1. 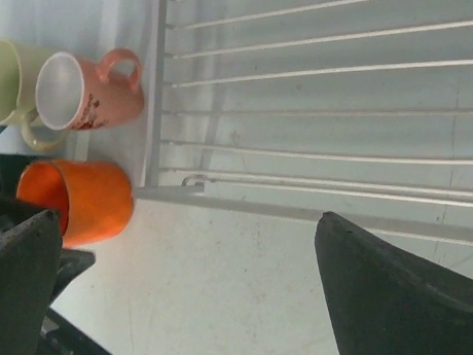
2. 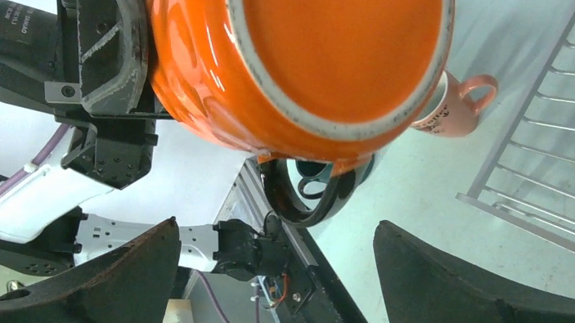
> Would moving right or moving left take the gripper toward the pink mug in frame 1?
Left.
